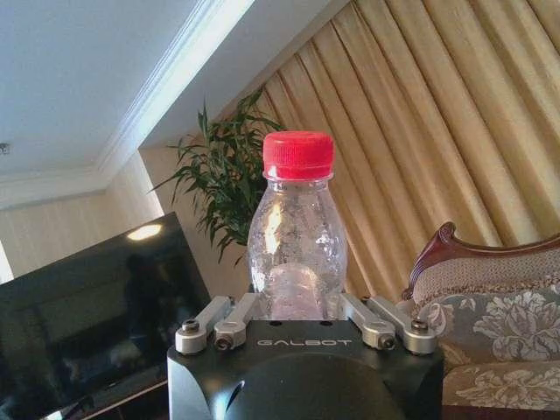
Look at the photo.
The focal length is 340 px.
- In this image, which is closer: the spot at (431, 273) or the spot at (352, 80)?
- the spot at (431, 273)
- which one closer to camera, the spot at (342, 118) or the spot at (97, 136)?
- the spot at (342, 118)
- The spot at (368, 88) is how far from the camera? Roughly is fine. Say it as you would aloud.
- seven feet
